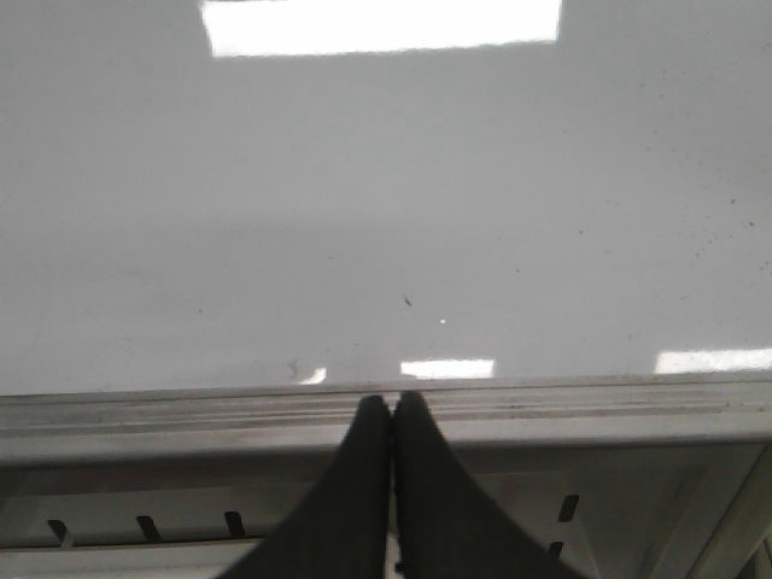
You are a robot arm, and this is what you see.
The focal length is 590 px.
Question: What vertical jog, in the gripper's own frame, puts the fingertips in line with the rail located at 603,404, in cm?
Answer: 2.5 cm down

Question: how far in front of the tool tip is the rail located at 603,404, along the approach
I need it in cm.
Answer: 5.1 cm

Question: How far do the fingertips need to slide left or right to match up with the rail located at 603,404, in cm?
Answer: 6.3 cm right

